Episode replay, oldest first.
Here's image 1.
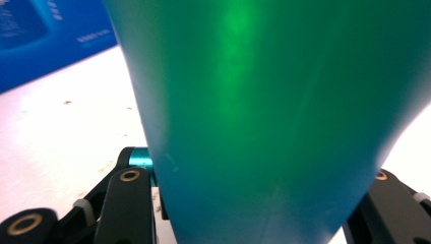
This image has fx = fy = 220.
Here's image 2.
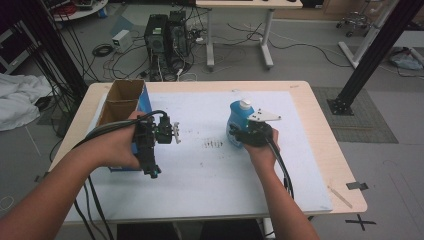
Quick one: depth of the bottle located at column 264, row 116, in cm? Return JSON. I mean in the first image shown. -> {"result_cm": 4.3}
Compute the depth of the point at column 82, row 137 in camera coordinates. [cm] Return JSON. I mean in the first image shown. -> {"result_cm": 21.7}
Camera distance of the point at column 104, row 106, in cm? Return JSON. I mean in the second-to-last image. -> {"result_cm": 25.2}
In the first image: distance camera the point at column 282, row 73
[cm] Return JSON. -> {"result_cm": 3.8}
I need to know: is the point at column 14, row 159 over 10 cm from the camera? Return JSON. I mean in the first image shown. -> {"result": true}
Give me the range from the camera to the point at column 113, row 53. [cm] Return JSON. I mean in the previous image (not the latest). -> {"result_cm": 34.3}
